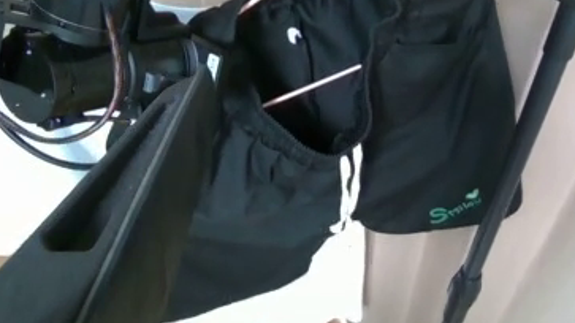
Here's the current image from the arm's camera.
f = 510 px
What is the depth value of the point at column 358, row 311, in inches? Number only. 40.5
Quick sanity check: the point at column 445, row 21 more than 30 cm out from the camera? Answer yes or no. Yes.
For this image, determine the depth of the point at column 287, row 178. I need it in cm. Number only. 55.9
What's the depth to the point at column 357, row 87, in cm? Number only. 53.9
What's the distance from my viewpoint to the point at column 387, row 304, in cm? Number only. 126.5
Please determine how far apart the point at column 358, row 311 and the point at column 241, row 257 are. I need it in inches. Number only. 17.0
